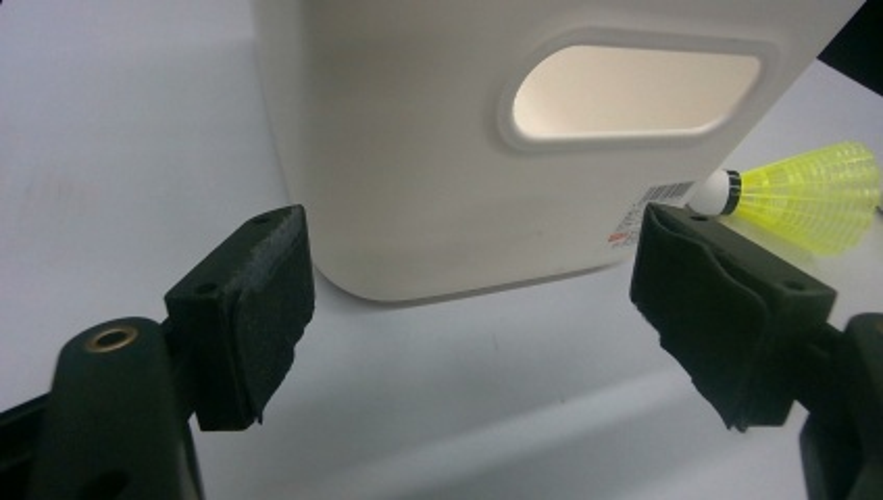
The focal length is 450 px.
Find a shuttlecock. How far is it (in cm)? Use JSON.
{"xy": [802, 192], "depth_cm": 24.2}
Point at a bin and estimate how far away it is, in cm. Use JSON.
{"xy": [469, 134], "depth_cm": 11.2}
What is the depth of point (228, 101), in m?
0.24
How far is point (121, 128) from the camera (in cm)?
21.2
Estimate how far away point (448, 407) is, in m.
0.16
